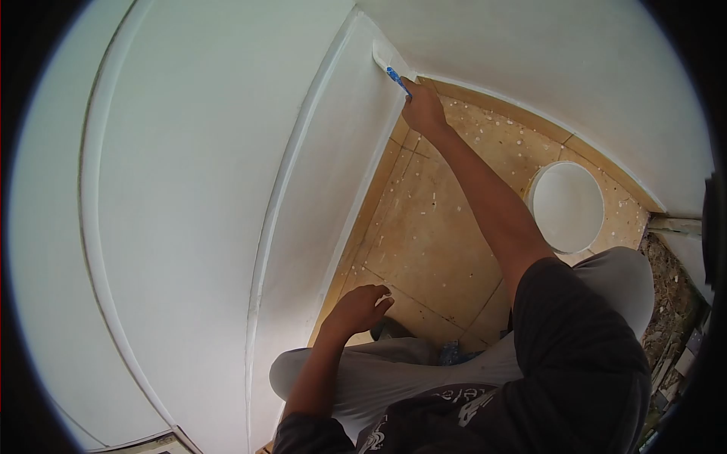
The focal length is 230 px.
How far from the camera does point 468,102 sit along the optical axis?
55.3cm

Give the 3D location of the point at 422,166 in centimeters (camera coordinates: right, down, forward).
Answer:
(16.5, -18.8, 64.0)

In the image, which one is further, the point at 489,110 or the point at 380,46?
the point at 489,110

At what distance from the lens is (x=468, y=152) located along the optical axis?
34.0 centimetres

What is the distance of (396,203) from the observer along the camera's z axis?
0.698 metres

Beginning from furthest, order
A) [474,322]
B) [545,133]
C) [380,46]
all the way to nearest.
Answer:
[474,322] → [545,133] → [380,46]

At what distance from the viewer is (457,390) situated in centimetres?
27.4

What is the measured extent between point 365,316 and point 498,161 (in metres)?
0.517

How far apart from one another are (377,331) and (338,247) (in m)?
0.301

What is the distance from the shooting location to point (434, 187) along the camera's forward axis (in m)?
0.632

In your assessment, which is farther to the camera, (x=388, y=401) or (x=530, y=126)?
(x=530, y=126)

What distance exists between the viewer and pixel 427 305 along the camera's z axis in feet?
2.198

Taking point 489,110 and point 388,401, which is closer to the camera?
point 388,401

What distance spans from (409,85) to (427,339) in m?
0.692

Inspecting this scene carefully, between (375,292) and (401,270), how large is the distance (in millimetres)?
308

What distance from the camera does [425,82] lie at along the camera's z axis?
1.781 ft

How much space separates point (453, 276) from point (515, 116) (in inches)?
19.64

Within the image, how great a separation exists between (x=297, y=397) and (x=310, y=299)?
38.1 centimetres

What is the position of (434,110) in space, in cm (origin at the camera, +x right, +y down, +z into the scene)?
(12.2, -20.9, 35.3)

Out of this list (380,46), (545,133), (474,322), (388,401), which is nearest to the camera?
(388,401)

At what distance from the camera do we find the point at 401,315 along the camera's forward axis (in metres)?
0.703

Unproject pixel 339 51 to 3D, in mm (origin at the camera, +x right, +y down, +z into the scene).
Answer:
(-47, -334, 334)

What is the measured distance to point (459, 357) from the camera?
0.543m
